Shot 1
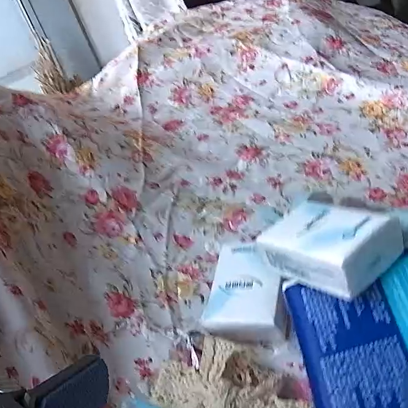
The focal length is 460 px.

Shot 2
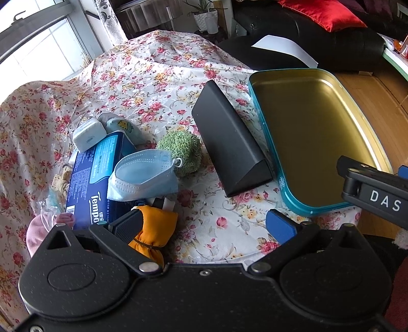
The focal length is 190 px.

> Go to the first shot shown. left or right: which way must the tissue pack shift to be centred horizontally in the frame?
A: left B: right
A
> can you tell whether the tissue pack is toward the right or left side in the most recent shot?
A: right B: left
B
